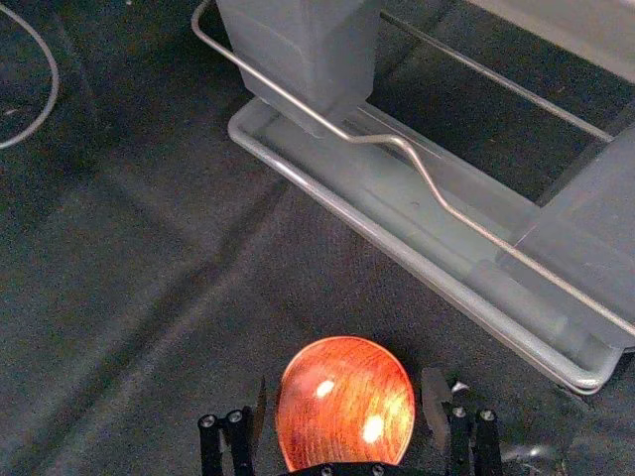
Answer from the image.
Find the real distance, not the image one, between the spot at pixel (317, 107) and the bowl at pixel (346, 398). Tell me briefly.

distance from the spot at pixel (317, 107) to the bowl at pixel (346, 398) is roughly 131 millimetres

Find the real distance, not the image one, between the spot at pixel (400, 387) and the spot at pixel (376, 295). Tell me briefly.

distance from the spot at pixel (400, 387) to the spot at pixel (376, 295) is roughly 56 millimetres

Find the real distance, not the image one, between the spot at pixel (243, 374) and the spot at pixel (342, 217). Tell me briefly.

distance from the spot at pixel (243, 374) to the spot at pixel (342, 217) is roughly 99 millimetres

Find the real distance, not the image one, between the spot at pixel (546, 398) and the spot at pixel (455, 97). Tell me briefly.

distance from the spot at pixel (546, 398) to the spot at pixel (455, 97) is roughly 188 millimetres

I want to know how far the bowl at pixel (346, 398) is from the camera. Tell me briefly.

The bowl at pixel (346, 398) has a depth from the camera of 173 millimetres.

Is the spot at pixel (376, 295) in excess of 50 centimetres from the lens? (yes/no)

No.

